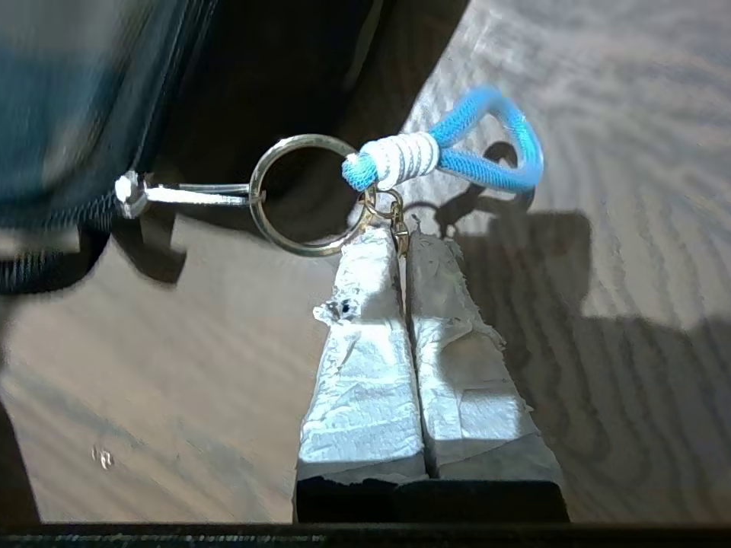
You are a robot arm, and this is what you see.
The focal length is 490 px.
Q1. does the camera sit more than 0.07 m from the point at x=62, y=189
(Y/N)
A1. Y

